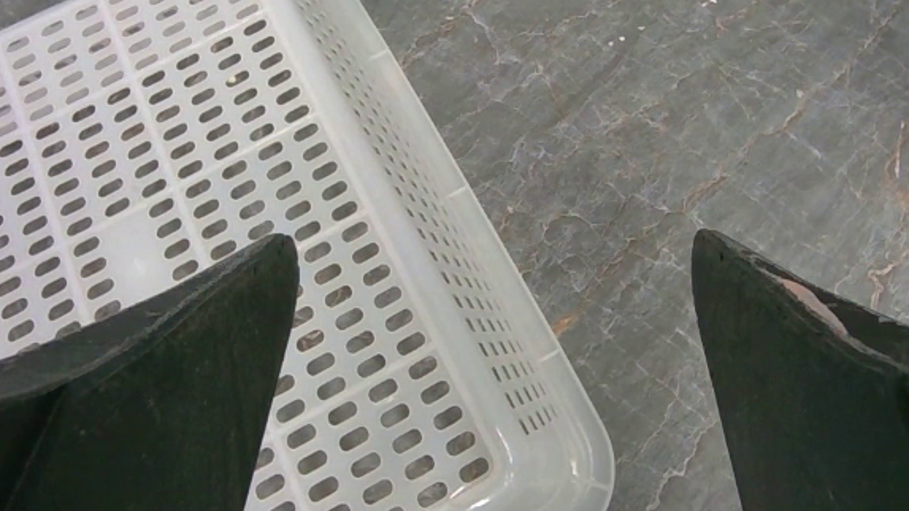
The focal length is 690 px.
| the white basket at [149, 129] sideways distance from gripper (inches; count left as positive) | +5 |
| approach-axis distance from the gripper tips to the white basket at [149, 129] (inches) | 4 |
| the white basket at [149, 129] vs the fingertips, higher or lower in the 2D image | higher |
